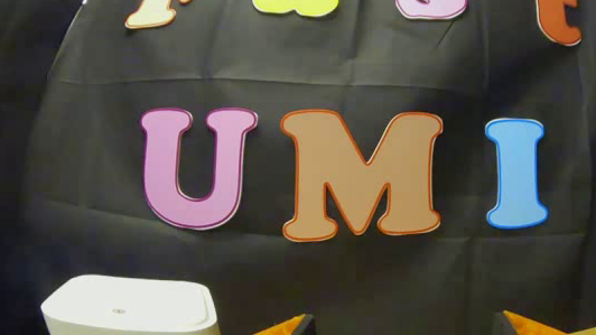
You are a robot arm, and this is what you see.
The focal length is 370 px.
I need the actual distance from the spot at pixel [136, 166] to the spot at pixel [112, 123], not the on-screen one. Report lengths in cm. Roughly is fine. 15
I need the actual distance from the spot at pixel [158, 210] to the spot at pixel [318, 141], not the on-screen one. Report lengths in cm. Roughly is fine. 41
I need the actual distance from the spot at pixel [247, 224] to the spot at pixel [300, 276], not the on-screen one. Report lengths in cm. Roughly is fine. 16
Please tell me the depth of the spot at pixel [112, 123] as seen from the camera. Report lengths in cm. Roughly is fine. 81
I'd like the distance from the camera to the spot at pixel [247, 224]. Report lengths in cm. Roughly is fine. 72
